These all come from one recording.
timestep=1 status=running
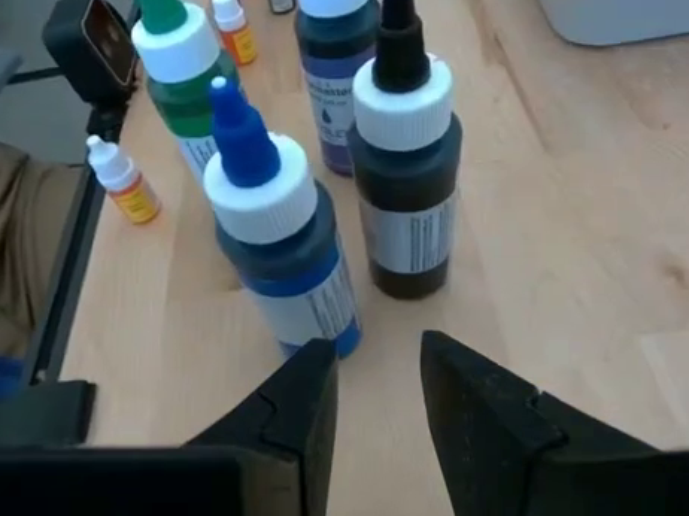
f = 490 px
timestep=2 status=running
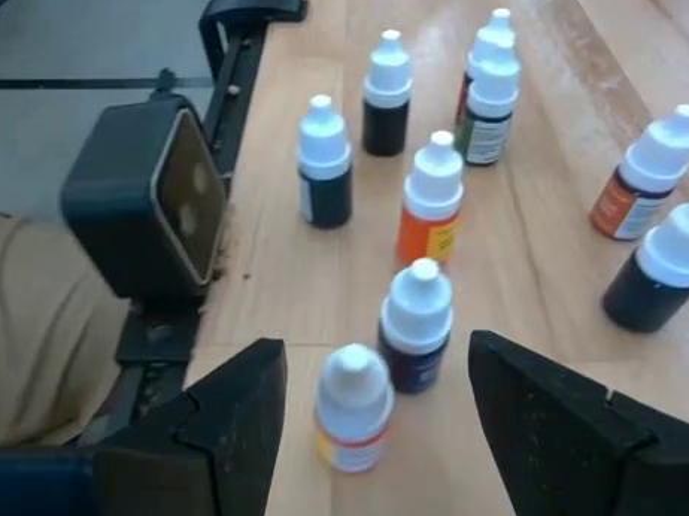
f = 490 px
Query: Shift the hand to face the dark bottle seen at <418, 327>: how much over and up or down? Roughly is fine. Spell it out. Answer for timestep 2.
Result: one centimetre right / zero centimetres up
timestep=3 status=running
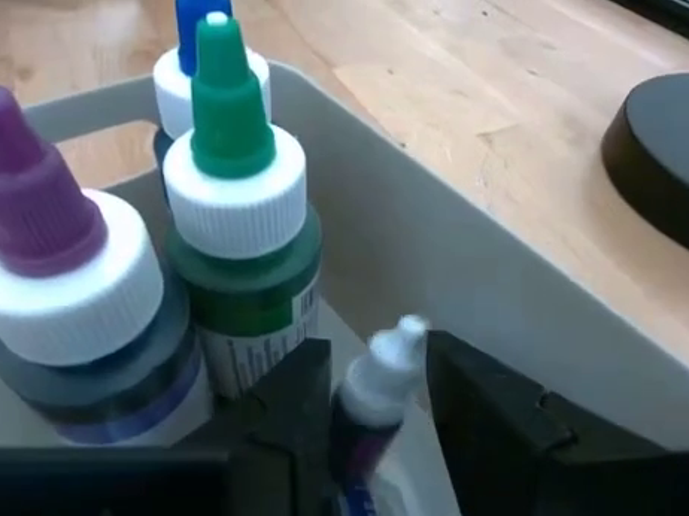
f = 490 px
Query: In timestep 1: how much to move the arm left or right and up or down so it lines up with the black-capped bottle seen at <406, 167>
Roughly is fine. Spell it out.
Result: one centimetre right / three centimetres up
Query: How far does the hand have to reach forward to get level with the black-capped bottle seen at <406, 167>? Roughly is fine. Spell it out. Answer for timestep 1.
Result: four centimetres
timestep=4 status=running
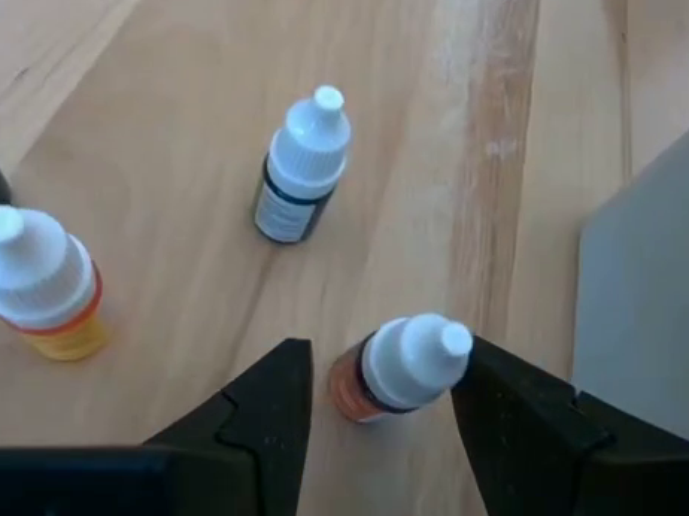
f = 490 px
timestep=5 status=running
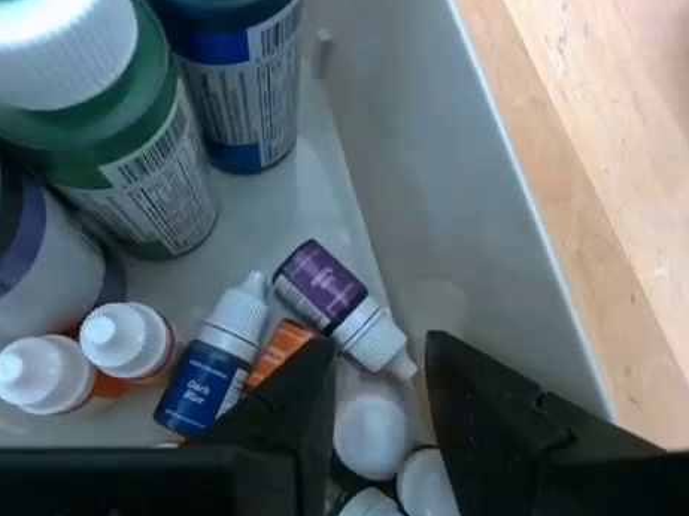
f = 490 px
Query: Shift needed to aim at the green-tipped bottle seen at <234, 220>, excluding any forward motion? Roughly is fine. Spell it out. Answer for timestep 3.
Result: three centimetres left / three centimetres up
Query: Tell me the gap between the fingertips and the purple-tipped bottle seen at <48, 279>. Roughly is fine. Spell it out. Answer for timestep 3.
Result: seven centimetres
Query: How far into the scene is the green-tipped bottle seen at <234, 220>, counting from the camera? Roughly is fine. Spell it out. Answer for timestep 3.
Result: nine centimetres
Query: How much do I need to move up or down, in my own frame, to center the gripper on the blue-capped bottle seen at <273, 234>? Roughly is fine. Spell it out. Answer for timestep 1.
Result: two centimetres up
